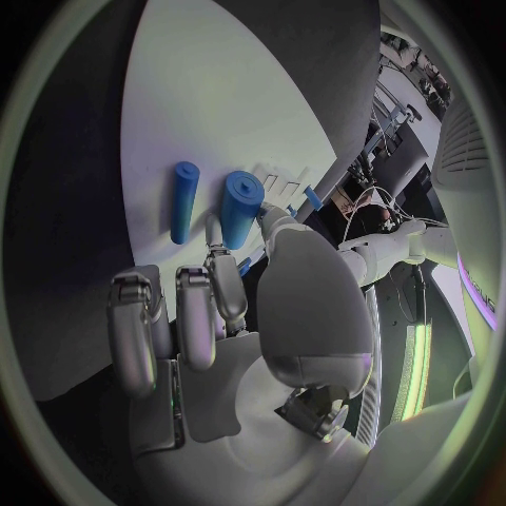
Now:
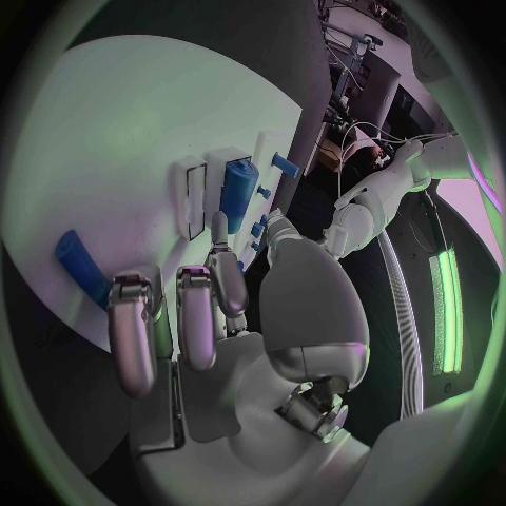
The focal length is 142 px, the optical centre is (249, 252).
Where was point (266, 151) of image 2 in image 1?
[305, 181]
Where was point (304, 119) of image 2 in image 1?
[334, 166]
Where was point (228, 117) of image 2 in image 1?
[296, 150]
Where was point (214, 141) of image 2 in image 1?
[283, 161]
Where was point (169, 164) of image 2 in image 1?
[257, 163]
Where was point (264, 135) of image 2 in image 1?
[307, 169]
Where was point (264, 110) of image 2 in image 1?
[315, 152]
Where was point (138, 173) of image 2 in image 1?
[242, 157]
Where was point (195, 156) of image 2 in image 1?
[271, 166]
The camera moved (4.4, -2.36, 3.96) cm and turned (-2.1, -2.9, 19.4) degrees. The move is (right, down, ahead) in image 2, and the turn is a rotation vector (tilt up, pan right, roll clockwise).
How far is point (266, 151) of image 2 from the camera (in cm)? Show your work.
In image 1: (305, 181)
Lens distortion: too large to triangulate
Depth ≈ 17.3 cm
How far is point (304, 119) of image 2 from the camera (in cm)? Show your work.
In image 1: (334, 166)
Lens distortion: too large to triangulate
Depth ≈ 27.3 cm
